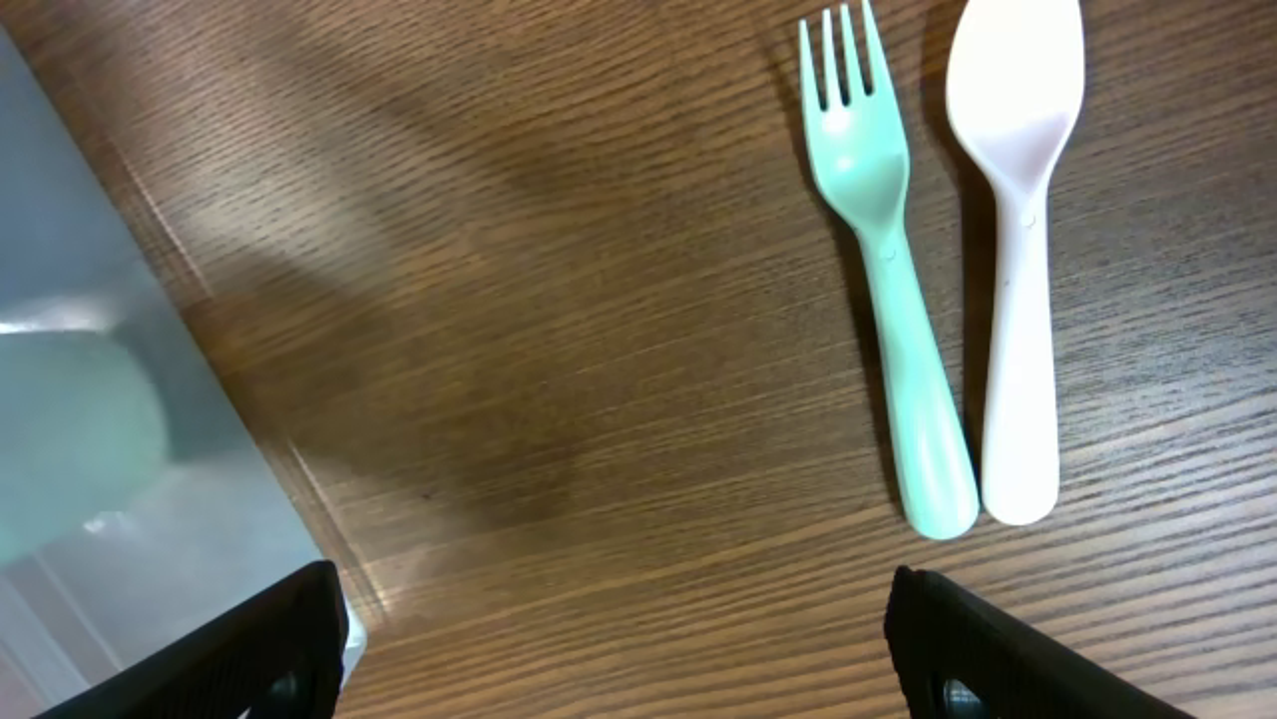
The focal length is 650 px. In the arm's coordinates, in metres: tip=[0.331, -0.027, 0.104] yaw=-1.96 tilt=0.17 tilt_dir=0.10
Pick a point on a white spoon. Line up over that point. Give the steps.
White spoon: pixel (1018, 60)
Spot straight below the gripper: (663, 367)
Gap right in the image ≈ 0.089 m
Gap up in the image ≈ 0.087 m
Image right, in the arm's axes = (cos(yaw), sin(yaw)) = (cos(-1.96), sin(-1.96)) = (-0.379, -0.925)
Image up, in the arm's axes = (-sin(yaw), cos(yaw)) = (0.925, -0.379)
Move = gap right × image right + gap up × image up = 0.089 × (-0.379, -0.925) + 0.087 × (0.925, -0.379) = (0.047, -0.115) m
Target = tip + move = (0.331, -0.027) + (0.047, -0.115) = (0.378, -0.142) m
Length of the move = √(0.047² + (-0.115)²) = 0.124 m
Lined up to begin with (within 0.02 m)? 0.124 ≥ 0.02, so no
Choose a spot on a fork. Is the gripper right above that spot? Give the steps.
Fork: pixel (858, 148)
Spot straight below the gripper: (663, 367)
Gap right in the image ≈ 0.052 m
Gap up in the image ≈ 0.067 m
Image right, in the arm's axes = (cos(yaw), sin(yaw)) = (cos(-1.96), sin(-1.96)) = (-0.379, -0.925)
Image up, in the arm's axes = (-sin(yaw), cos(yaw)) = (0.925, -0.379)
Move = gap right × image right + gap up × image up = 0.052 × (-0.379, -0.925) + 0.067 × (0.925, -0.379) = (0.042, -0.073) m
Target = tip + move = (0.331, -0.027) + (0.042, -0.073) = (0.373, -0.100) m
Length of the move = √(0.042² + (-0.073)²) = 0.084 m
Lined up (within 0.02 m)? 0.084 ≥ 0.02, so no
